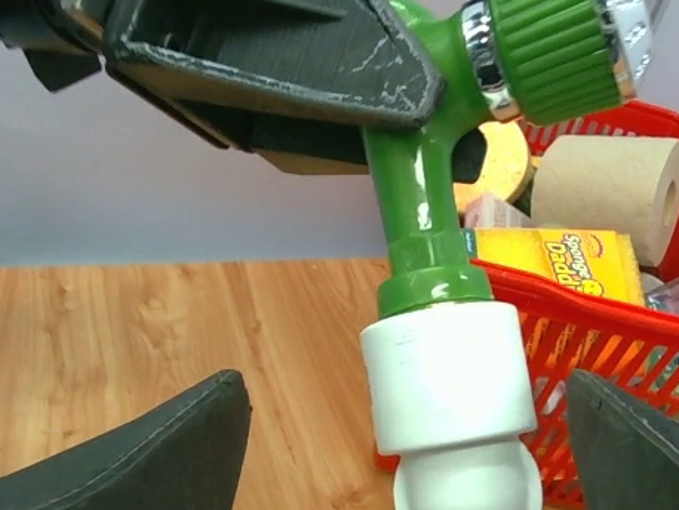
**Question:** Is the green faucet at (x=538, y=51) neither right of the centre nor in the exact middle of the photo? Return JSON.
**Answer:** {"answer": "no"}

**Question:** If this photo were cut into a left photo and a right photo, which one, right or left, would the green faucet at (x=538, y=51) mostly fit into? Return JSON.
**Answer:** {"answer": "right"}

